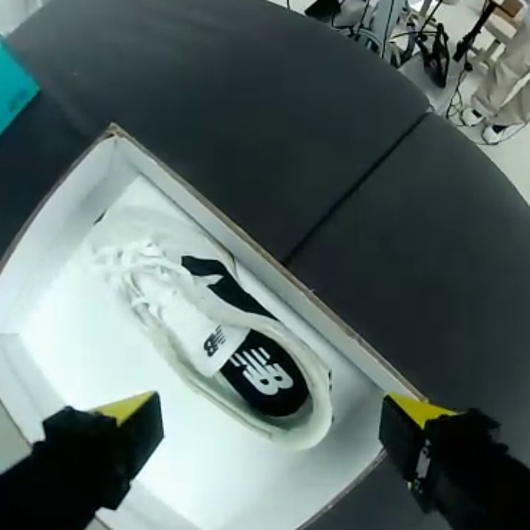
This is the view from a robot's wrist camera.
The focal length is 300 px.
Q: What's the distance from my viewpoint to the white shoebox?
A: Close to 11.4 inches.
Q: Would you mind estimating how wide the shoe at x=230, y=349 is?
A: About 3.3 inches.
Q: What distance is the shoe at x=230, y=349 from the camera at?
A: About 8.8 inches from the camera.
